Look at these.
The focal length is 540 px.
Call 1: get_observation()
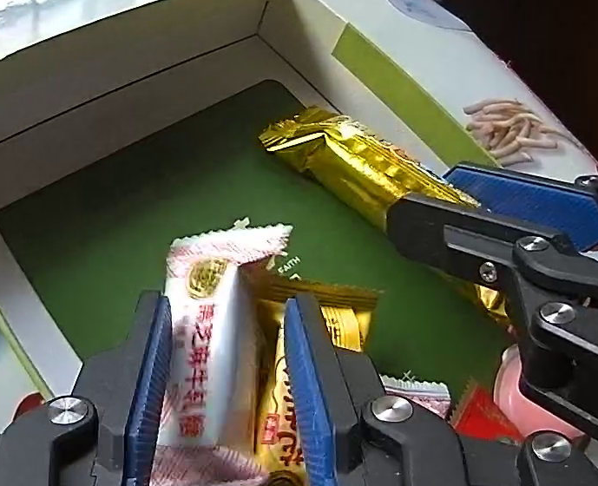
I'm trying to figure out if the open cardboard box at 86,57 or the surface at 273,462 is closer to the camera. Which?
the surface at 273,462

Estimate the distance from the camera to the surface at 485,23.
~827mm

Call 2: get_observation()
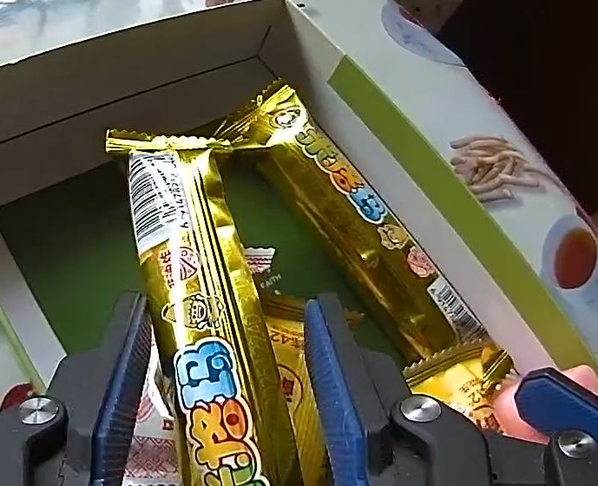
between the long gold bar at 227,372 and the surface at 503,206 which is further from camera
the surface at 503,206

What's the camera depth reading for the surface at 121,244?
~159mm

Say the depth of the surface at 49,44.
~186mm

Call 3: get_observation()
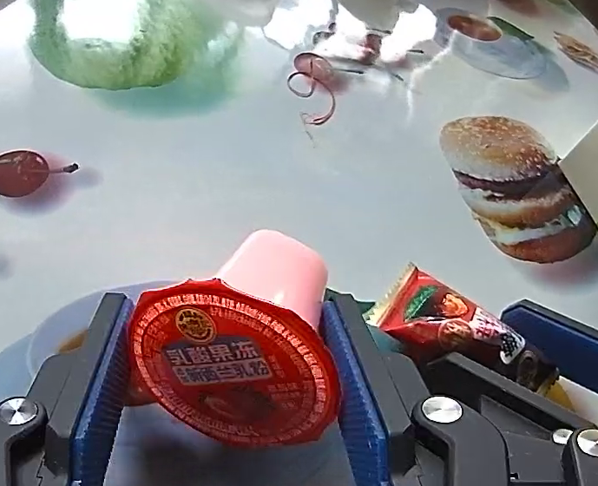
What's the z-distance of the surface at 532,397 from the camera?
~126mm

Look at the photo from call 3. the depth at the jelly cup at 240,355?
~102mm

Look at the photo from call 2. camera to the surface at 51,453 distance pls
~72mm

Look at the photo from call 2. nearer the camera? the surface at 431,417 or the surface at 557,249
the surface at 431,417

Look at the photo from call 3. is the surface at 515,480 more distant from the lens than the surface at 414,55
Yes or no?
no

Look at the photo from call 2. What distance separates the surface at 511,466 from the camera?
~79mm

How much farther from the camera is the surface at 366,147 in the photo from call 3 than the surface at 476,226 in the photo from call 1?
74mm

